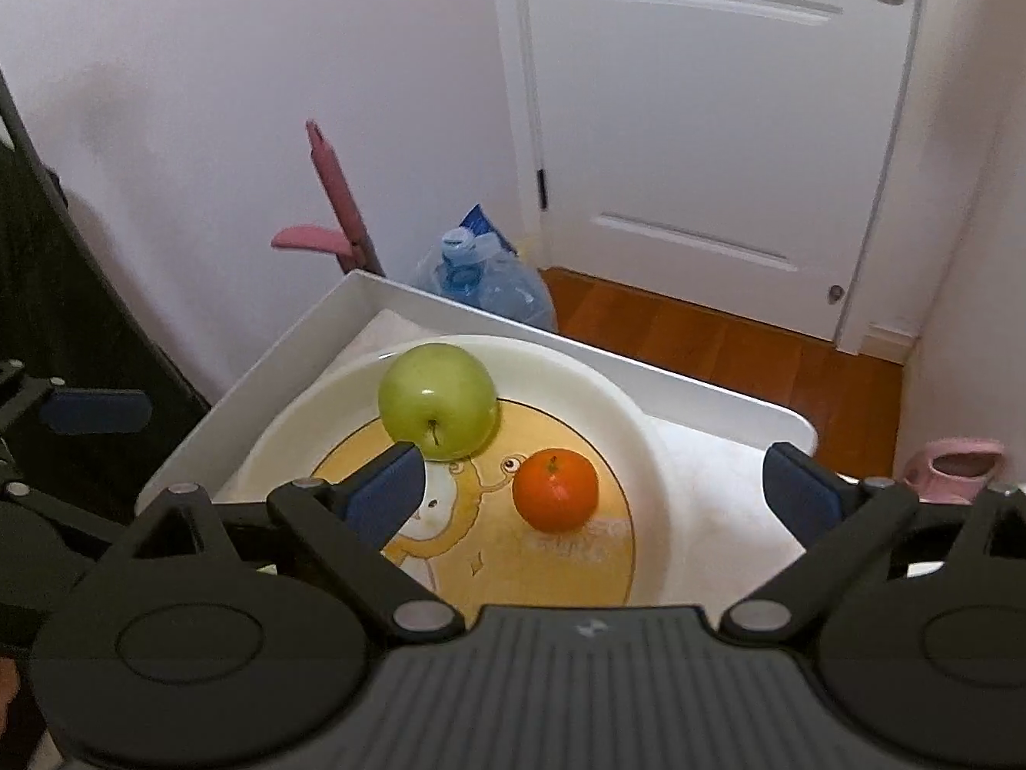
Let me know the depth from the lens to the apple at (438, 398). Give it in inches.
9.2 inches.

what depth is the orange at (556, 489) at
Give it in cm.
22.1 centimeters.

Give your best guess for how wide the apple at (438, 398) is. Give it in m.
0.053 meters.

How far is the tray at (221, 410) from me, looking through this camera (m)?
0.244 meters.

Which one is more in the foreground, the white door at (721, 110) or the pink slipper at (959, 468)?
The pink slipper.

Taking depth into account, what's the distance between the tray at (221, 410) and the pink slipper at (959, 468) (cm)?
68.8 centimeters.

